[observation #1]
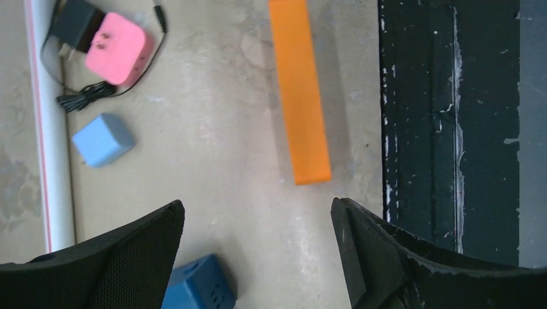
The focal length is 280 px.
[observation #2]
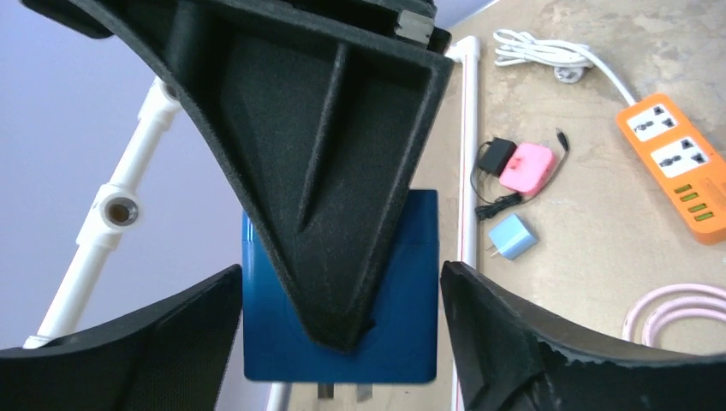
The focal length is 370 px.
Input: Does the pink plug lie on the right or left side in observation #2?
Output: right
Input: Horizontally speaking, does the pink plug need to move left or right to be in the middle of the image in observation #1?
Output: right
